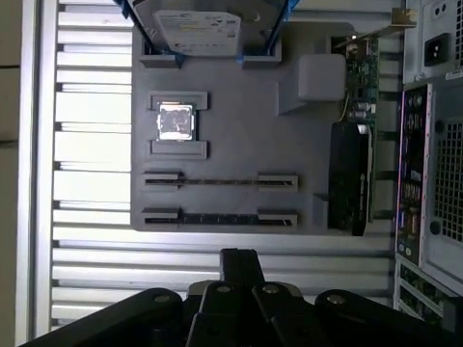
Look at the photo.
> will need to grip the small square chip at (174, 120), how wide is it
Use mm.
34 mm
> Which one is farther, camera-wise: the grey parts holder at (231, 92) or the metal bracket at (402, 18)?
the grey parts holder
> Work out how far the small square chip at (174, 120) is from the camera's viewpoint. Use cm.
36.0 cm
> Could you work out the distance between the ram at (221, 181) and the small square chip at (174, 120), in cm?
7.4 cm
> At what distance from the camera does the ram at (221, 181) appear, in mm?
370 mm
